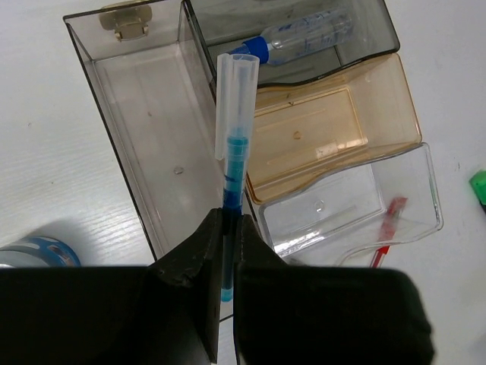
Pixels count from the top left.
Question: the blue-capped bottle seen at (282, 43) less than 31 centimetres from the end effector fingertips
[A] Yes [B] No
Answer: A

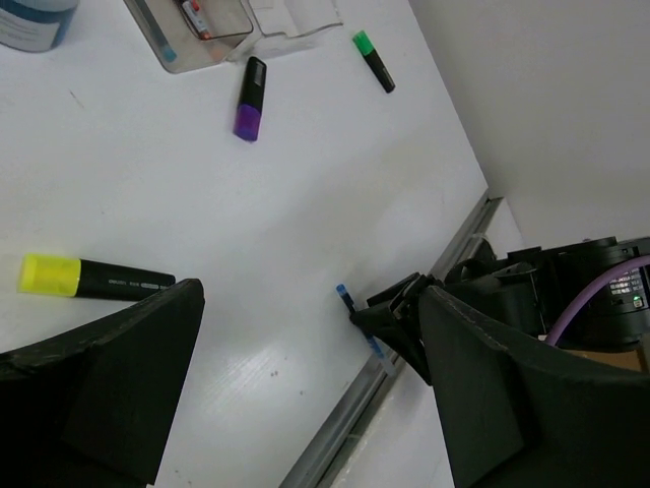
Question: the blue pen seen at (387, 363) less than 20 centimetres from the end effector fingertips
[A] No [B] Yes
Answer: A

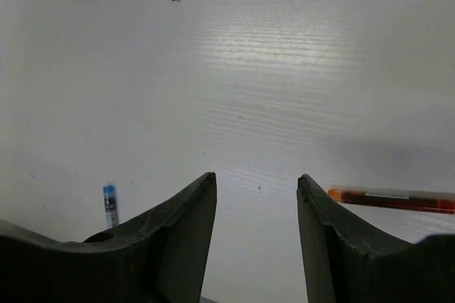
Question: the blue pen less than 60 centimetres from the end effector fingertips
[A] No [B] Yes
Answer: B

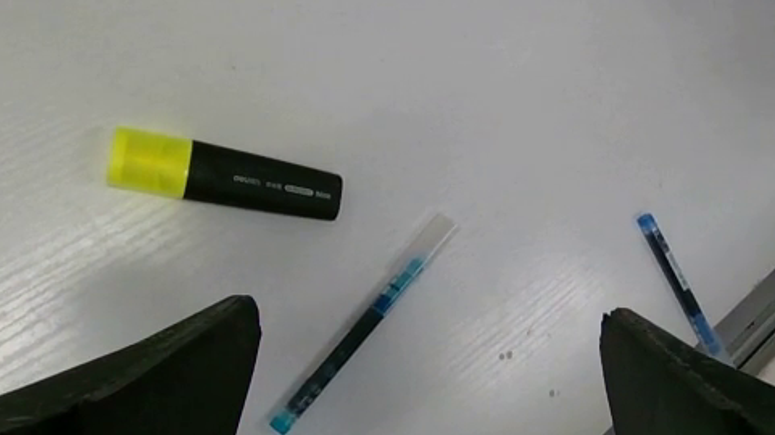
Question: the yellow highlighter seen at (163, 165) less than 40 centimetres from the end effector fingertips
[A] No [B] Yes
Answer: B

